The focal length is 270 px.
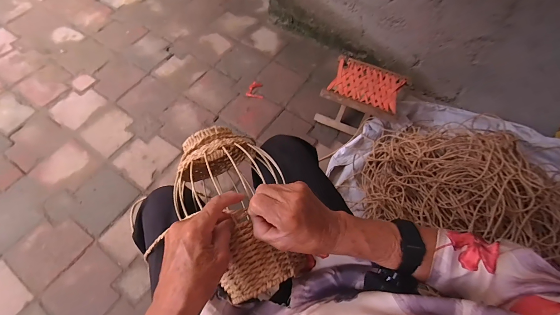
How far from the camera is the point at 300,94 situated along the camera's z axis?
3.991 ft

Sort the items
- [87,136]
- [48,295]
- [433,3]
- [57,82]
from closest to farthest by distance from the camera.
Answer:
[48,295], [433,3], [87,136], [57,82]

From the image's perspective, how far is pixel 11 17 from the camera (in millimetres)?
1395

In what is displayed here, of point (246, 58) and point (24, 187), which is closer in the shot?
point (24, 187)

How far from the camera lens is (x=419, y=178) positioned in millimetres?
888

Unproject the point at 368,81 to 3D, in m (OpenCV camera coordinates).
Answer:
(0.340, -0.290, 1.023)

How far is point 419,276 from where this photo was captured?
32.9 cm

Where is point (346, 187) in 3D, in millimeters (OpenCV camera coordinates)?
(242, 110, 975)

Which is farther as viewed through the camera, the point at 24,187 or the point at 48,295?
the point at 24,187

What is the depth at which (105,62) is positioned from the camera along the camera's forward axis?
49.27 inches

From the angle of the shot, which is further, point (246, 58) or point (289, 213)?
point (246, 58)

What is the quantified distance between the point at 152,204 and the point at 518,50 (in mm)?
1215

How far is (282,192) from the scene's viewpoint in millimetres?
310

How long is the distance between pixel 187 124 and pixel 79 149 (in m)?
0.42

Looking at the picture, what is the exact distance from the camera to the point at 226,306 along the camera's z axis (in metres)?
0.37

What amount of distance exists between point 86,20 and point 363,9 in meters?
1.40

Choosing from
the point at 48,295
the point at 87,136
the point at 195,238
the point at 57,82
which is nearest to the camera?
the point at 195,238

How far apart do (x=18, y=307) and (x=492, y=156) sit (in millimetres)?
1550

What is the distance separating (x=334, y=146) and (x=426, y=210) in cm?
42.8

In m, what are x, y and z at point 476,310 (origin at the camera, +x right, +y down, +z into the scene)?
(0.182, 0.142, 0.247)

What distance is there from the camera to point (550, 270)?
29.4cm

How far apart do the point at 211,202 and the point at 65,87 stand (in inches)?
51.76

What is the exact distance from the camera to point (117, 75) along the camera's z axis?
1.22 meters
